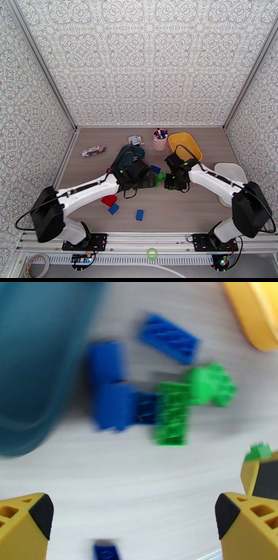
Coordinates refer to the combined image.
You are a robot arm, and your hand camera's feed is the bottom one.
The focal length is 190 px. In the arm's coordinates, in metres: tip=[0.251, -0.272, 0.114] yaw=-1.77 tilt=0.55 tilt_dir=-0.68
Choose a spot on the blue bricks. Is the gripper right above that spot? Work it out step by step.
Blue bricks: pixel (116, 405)
Where the gripper would land: (100, 463)
Gap right in the image ≈ 0.009 m
Gap up in the image ≈ 0.058 m
Image right, in the arm's axes = (cos(yaw), sin(yaw)) = (cos(-1.77), sin(-1.77)) = (-0.198, -0.980)
Image up, in the arm's axes = (-sin(yaw), cos(yaw)) = (0.980, -0.198)
Move = gap right × image right + gap up × image up = 0.009 × (-0.198, -0.980) + 0.058 × (0.980, -0.198) = (0.055, -0.020) m
Target = tip + move = (0.251, -0.272) + (0.055, -0.020) = (0.306, -0.292) m
Distance to move = √(0.055² + (-0.020)²) = 0.059 m
Lined up (within 0.02 m)? 0.059 ≥ 0.02, so no
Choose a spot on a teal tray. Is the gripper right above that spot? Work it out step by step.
Teal tray: pixel (8, 364)
Where the gripper would land: (100, 463)
Gap right in the image ≈ -0.102 m
Gap up in the image ≈ 0.101 m
Image right, in the arm's axes = (cos(yaw), sin(yaw)) = (cos(-1.77), sin(-1.77)) = (-0.198, -0.980)
Image up, in the arm's axes = (-sin(yaw), cos(yaw)) = (0.980, -0.198)
Move = gap right × image right + gap up × image up = -0.102 × (-0.198, -0.980) + 0.101 × (0.980, -0.198) = (0.119, 0.080) m
Target = tip + move = (0.251, -0.272) + (0.119, 0.080) = (0.370, -0.192) m
Distance to move = √(0.119² + 0.080²) = 0.143 m
Lined up (within 0.02 m)? 0.143 ≥ 0.02, so no
